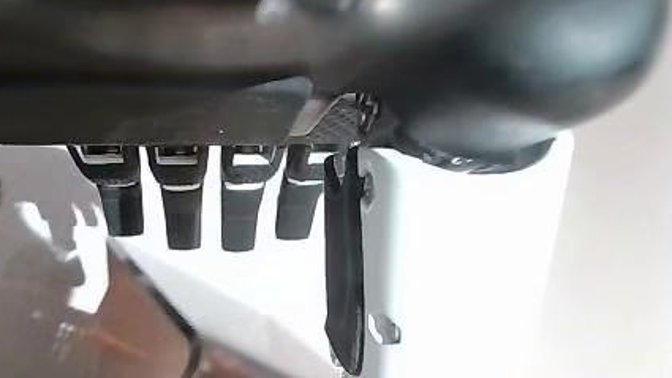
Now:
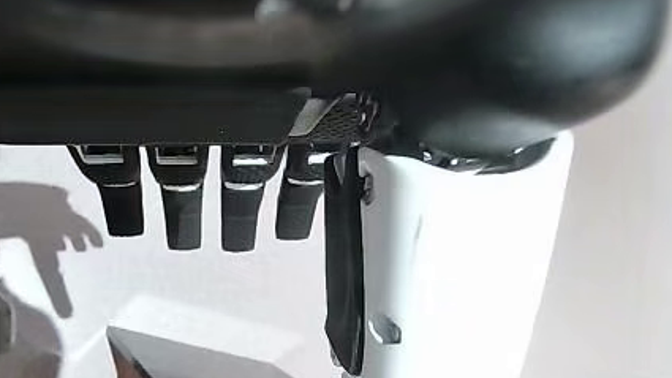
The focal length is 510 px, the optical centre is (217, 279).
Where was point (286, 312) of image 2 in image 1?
[291, 266]
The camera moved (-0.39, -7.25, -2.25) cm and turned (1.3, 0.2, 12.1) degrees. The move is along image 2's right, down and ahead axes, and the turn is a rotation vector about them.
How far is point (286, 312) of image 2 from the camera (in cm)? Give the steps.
Match in image 1: (291, 266)
Lens distortion: small
With the camera's turn undone = (291, 266) rotated by (-1.3, -0.2, -12.1) degrees = (286, 262)
Shift in y = 262 − 312 = -50 px
Pixels from centre = 262 − 279 = -17 px
Depth = (focal length × move down − pixels from centre × move ahead) / shift = (510 × (-7.25) − (-17) × (-2.25)) / (-50) = (-3697.5 − 38.25) / (-50) = -3735.75 / (-50) = 74.7 cm
